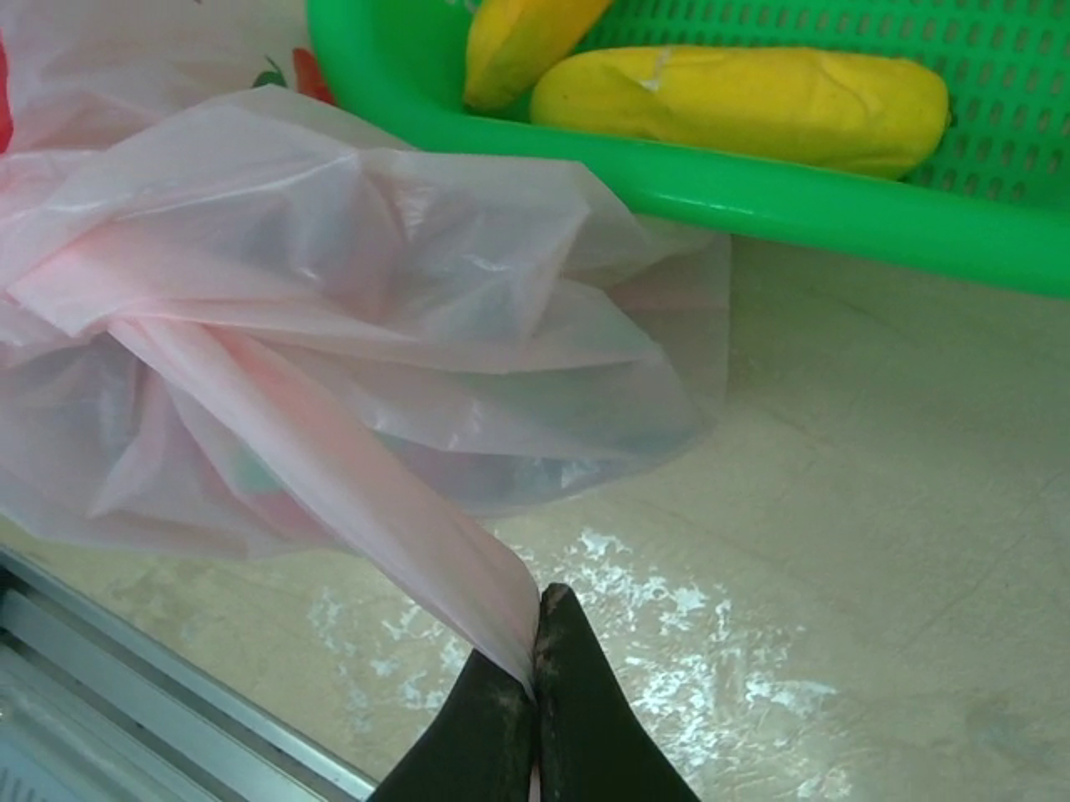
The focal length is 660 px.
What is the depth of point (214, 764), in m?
0.30
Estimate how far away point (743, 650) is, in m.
0.23
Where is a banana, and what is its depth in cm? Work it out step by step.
Location: (866, 116)
Opposite edges: (551, 69), (945, 125)
Size in pixels = √((945 - 551)² + (125 - 69)²) = 398 px
Actual size ≈ 11.8 cm
Depth = focal length × actual size / size in pixels = 660 × 11.8 / 398 = 19.6 cm
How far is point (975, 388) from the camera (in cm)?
20.7
